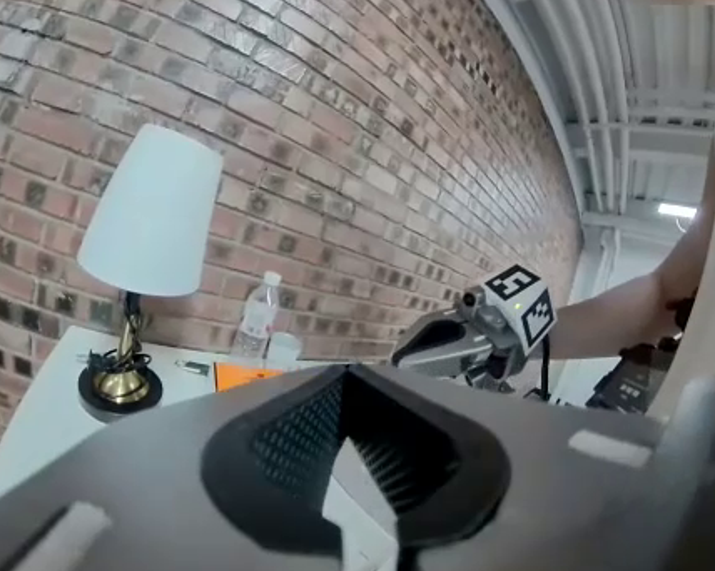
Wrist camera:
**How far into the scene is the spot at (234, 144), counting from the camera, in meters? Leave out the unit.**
0.406

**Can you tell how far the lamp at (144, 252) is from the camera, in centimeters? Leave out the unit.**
20.4

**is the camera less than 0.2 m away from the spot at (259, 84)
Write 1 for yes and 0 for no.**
0

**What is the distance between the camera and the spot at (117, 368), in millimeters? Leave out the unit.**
261

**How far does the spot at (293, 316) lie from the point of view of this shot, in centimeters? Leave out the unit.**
61.3

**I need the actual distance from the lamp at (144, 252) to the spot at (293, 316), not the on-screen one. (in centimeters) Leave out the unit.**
42.6

